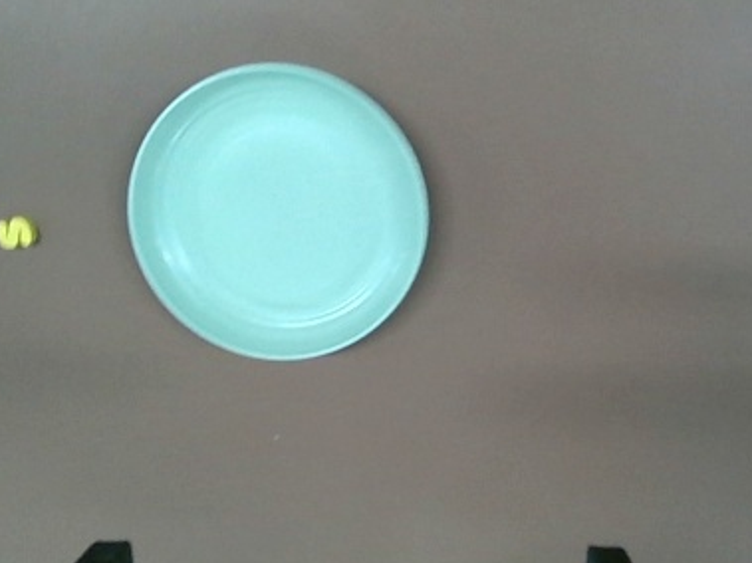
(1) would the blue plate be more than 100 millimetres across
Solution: yes
